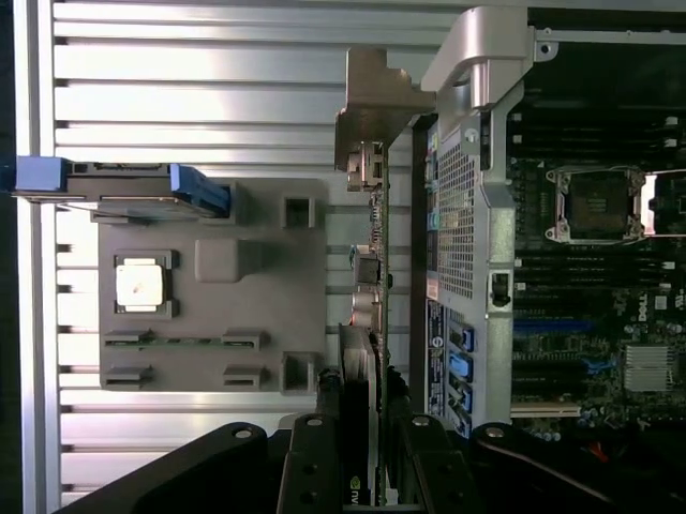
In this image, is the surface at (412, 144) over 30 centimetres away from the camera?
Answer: Yep.
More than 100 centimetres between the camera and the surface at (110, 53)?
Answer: Nope.
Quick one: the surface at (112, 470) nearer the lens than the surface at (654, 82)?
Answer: Nope.
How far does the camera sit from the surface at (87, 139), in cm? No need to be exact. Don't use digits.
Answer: Forty-one centimetres.
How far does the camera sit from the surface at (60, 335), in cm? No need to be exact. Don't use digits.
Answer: Forty-one centimetres.
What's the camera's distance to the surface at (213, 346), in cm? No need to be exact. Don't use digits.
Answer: Thirty-nine centimetres.
